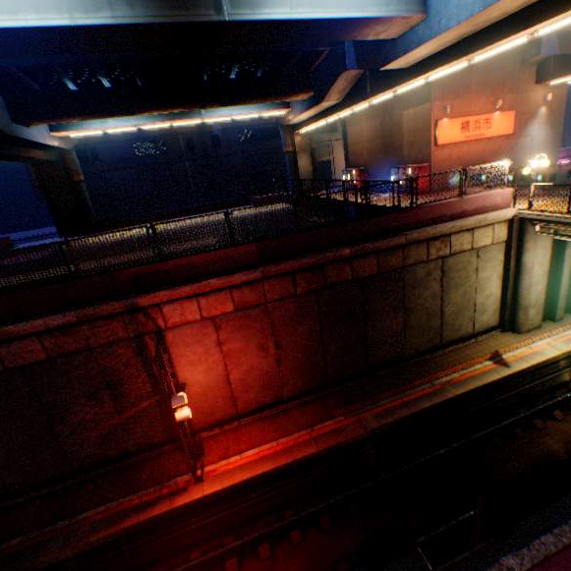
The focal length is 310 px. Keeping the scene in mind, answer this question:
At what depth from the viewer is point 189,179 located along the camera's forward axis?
39774mm

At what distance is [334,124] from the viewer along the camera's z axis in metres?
43.0

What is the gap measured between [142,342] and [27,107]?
1597cm

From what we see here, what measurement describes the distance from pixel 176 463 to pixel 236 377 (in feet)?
11.8

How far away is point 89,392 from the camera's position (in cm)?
1122

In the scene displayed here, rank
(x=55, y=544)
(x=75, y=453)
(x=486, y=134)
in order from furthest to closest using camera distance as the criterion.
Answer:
(x=486, y=134)
(x=75, y=453)
(x=55, y=544)

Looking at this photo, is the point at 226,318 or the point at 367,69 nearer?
the point at 226,318

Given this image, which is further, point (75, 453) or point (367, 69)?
point (367, 69)

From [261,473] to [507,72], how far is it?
28172 millimetres

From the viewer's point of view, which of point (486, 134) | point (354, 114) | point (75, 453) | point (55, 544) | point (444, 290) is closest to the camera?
point (55, 544)

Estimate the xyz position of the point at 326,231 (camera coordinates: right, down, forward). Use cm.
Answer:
(161, -209, 1195)

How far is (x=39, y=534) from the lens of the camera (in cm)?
1031

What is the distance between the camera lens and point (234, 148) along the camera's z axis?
4008cm

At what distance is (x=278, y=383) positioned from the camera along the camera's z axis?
13306 millimetres

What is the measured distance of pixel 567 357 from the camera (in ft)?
46.4

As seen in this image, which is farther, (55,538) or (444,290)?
(444,290)

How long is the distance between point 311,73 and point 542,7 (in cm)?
1458

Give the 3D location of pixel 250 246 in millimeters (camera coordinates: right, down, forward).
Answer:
(-1247, -1426, 11319)

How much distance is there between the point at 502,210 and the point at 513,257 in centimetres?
238

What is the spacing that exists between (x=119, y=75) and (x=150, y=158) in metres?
22.1

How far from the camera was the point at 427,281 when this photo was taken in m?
13.9

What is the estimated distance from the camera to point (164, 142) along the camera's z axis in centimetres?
3845

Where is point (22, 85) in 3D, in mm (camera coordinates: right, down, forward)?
(-13753, -10520, 16658)
